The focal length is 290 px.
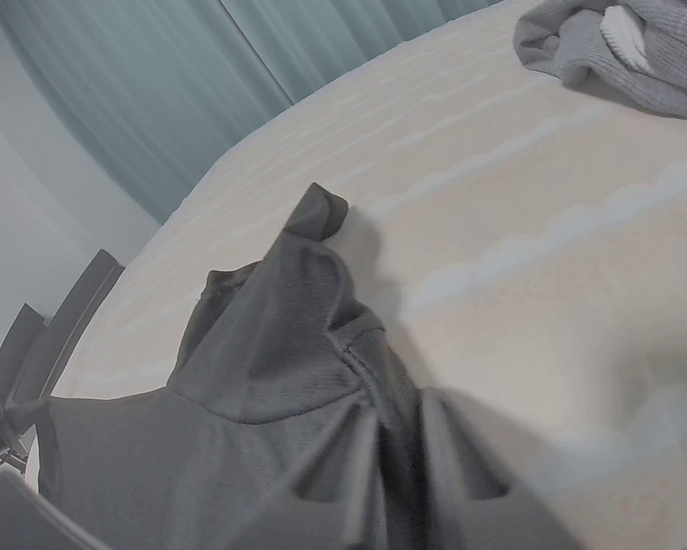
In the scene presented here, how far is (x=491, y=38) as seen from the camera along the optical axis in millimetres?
308

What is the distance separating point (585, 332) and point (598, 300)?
0.013 meters

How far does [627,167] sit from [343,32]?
128.4 centimetres

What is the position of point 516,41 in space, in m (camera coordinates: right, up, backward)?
(0.153, 0.214, -0.180)

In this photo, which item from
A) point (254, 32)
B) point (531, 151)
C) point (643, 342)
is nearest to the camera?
point (643, 342)

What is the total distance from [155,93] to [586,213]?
1.878m

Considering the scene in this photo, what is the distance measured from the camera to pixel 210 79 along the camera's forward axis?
1.162 metres

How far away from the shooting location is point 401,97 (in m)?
0.317

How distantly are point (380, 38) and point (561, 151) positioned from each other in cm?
122.1

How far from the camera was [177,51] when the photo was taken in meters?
1.064

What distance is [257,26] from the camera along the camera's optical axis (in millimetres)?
957

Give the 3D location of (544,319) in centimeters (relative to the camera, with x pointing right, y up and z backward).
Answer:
(6.7, -1.7, -8.2)

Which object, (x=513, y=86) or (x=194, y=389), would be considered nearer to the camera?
(x=194, y=389)

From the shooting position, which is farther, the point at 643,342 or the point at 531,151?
the point at 531,151

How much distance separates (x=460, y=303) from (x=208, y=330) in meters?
0.152

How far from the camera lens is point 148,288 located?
0.462 meters

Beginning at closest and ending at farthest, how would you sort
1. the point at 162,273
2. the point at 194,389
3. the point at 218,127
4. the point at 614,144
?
the point at 614,144, the point at 194,389, the point at 162,273, the point at 218,127

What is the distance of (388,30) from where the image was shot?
908 millimetres

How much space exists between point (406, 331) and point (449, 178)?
9.9 centimetres

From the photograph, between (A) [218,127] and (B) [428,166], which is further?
(A) [218,127]

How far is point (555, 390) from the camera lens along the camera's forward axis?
68 mm

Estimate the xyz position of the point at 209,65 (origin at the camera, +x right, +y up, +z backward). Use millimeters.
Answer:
(-682, 960, -1112)

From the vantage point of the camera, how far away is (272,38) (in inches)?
39.07
